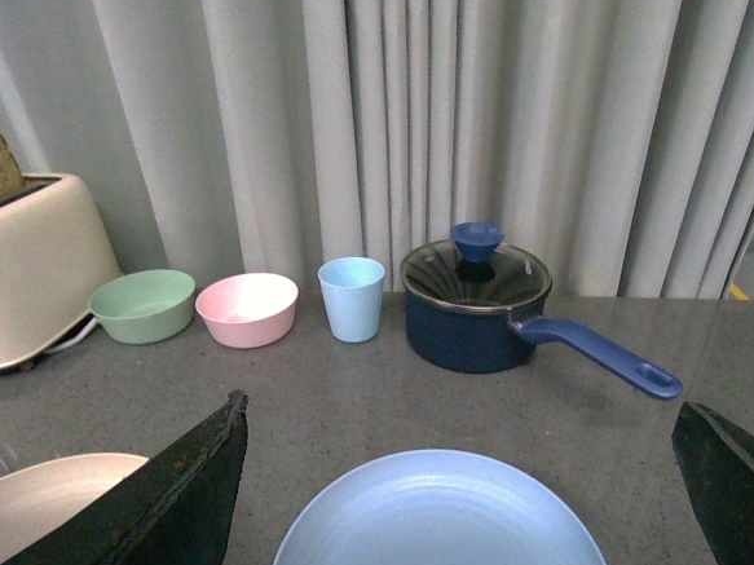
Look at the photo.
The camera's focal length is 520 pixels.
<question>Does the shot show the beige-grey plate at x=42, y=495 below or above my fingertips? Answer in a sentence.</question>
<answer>In the shot, the beige-grey plate at x=42, y=495 is below the fingertips.</answer>
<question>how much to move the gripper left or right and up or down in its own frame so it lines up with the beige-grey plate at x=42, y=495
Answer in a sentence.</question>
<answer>The alignment correction needed for the beige-grey plate at x=42, y=495 in the end effector's frame is 291mm left and 252mm down.</answer>
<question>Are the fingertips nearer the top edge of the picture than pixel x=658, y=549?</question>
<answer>Yes.</answer>
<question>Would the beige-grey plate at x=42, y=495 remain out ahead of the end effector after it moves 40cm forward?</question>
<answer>No</answer>
